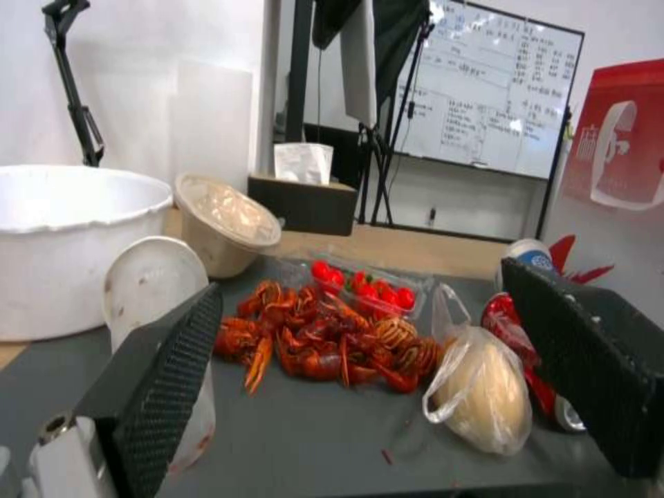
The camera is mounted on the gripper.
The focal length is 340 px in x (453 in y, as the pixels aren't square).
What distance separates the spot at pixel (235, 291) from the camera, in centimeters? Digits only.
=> 45.1
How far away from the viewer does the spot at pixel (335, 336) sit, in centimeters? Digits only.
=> 35.9
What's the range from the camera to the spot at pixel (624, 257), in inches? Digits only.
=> 17.7
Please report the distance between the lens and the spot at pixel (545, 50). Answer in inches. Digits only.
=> 101.0
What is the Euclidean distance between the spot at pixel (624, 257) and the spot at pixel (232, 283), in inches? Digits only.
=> 21.0
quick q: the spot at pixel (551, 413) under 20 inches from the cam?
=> Yes.
